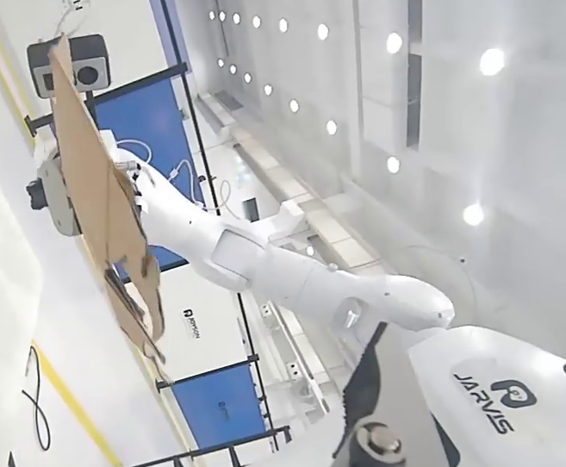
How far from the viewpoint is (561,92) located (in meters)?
4.09

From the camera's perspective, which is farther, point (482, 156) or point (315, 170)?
point (315, 170)

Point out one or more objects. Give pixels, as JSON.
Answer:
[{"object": "carton", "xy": [102, 203]}]

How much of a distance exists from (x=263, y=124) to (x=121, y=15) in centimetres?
491.3

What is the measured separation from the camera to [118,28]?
266.1cm

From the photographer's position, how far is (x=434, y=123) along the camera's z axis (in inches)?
203.21

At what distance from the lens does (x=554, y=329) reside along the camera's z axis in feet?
15.19

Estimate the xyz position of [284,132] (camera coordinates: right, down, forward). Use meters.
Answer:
(-0.004, -1.633, 7.341)

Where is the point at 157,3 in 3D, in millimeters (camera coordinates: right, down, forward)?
(-800, -1495, 2777)

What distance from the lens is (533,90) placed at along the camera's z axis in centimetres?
426.5

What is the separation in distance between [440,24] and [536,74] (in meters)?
1.07

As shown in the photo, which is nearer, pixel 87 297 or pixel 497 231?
pixel 87 297

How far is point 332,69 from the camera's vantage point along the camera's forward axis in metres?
6.13

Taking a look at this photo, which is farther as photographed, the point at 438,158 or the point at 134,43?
the point at 438,158

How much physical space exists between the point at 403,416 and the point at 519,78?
191.13 inches

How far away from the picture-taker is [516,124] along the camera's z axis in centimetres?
447.0

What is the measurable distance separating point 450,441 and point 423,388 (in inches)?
2.35

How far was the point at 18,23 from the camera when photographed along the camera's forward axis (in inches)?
96.54
